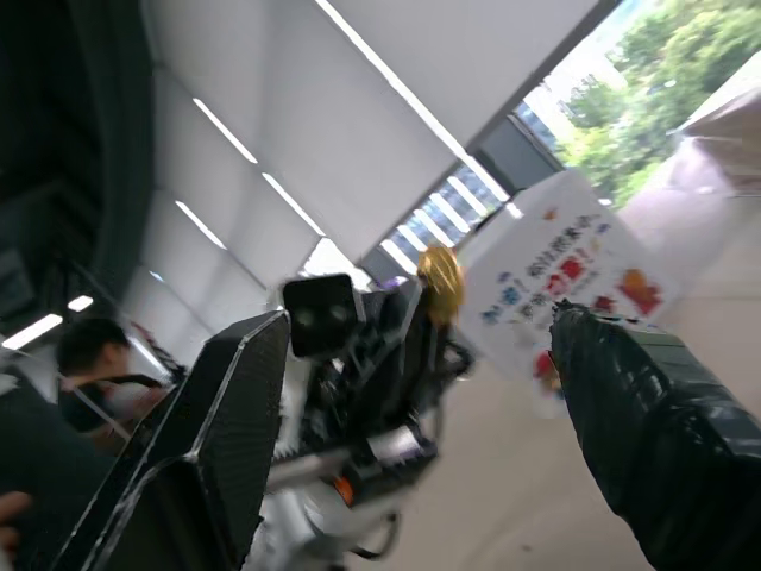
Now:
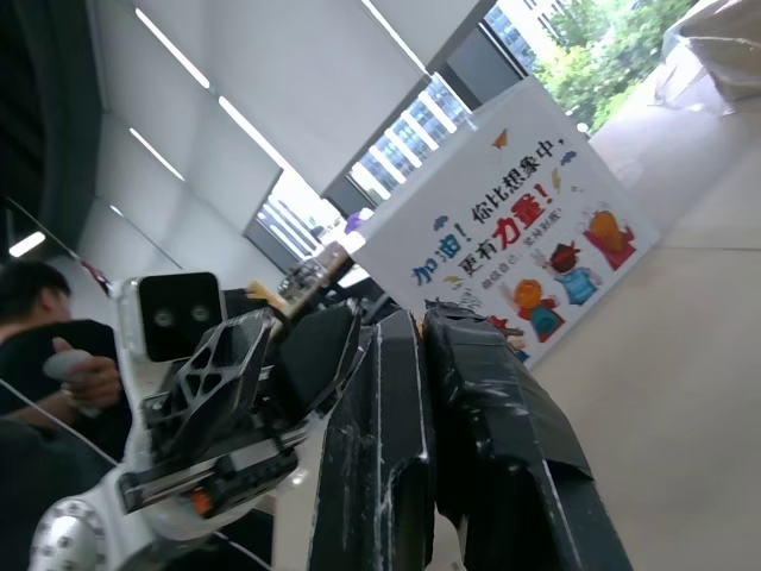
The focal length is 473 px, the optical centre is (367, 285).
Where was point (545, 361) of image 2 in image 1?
hidden
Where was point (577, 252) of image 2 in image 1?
[613, 302]
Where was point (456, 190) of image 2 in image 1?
[515, 253]
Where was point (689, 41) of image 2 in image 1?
[693, 139]
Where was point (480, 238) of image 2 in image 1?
[535, 290]
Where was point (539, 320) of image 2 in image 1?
hidden
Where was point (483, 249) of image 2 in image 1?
[537, 298]
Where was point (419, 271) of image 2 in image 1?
[487, 315]
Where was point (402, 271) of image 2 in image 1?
[474, 315]
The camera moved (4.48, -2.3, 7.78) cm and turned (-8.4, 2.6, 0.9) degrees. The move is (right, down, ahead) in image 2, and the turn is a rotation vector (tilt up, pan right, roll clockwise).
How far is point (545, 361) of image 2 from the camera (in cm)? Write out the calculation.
Same point in image 1: hidden, so can't triangulate
Depth by eye: about 30.3 cm
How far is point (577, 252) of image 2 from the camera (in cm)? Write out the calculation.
Same point in image 1: (613, 302)
Lens distortion: small
Corrected for the turn = (613, 302) rotated by (8.4, -2.6, -0.9) degrees = (587, 229)
Disparity in y = 229 - 252 = -23 px
Pixels from centre = 229 - 285 = -56 px
Depth = (focal length * move down - pixels from centre * move ahead) / disparity = (473 * (-2.3) - (-56) * 7.78) / (-23) = (-1087.9 - (-435.68)) / (-23) = -652.22 / (-23) = 28.4 cm
